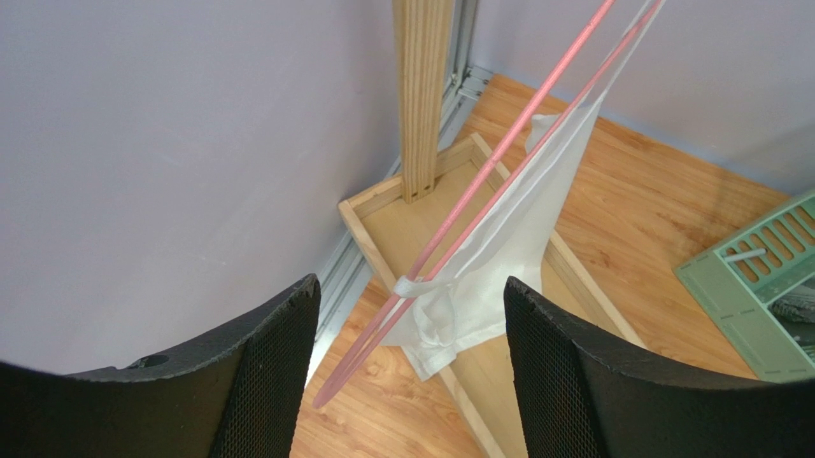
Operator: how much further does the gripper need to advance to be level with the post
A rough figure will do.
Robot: roughly 28 cm
